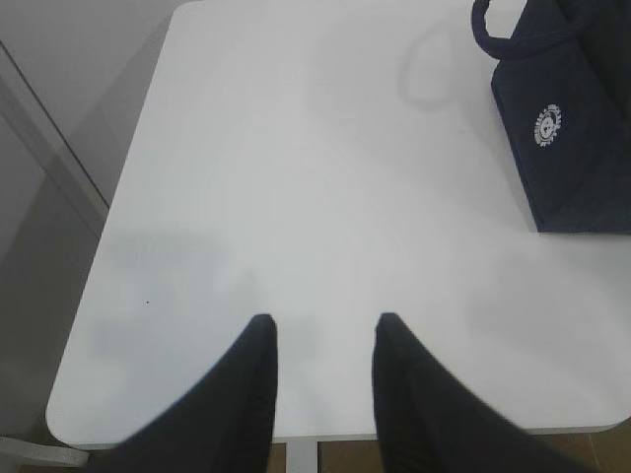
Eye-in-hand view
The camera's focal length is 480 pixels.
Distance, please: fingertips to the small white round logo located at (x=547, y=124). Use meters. 0.305 meters
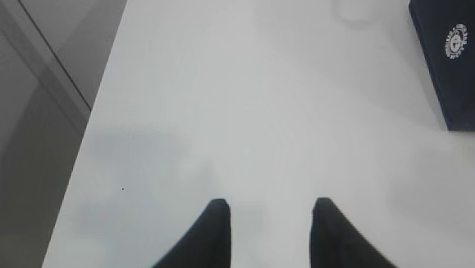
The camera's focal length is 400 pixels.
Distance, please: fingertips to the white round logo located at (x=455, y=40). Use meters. 0.306 meters
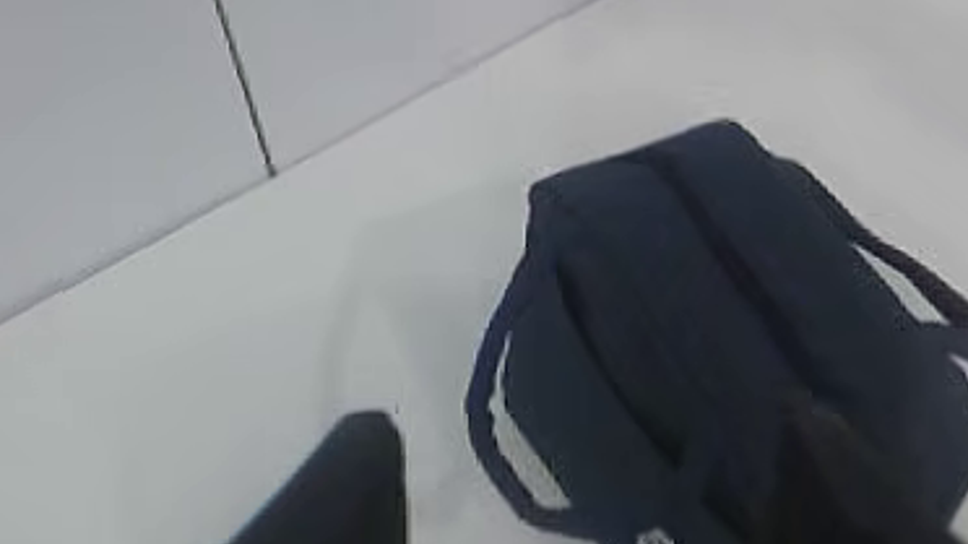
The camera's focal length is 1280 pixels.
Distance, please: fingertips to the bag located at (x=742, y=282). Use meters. 0.413 meters
